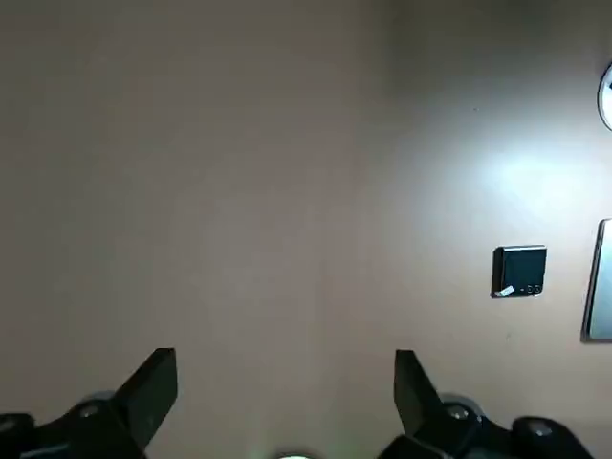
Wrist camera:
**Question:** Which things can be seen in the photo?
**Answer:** Two black gripper fingers, a small black device, a partly visible flat grey object, a partly visible round-edged object, a partly visible round object at the bottom, a plain surface

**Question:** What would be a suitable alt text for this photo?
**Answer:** A robot gripper's two black fingers hover over a mostly bare, light brownish surface with a few objects near the right edge.

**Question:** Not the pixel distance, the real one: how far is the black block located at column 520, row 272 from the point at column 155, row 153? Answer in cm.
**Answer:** Around 64.2 cm, point to point.

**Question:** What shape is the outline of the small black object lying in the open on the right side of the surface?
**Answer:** It is roughly square.

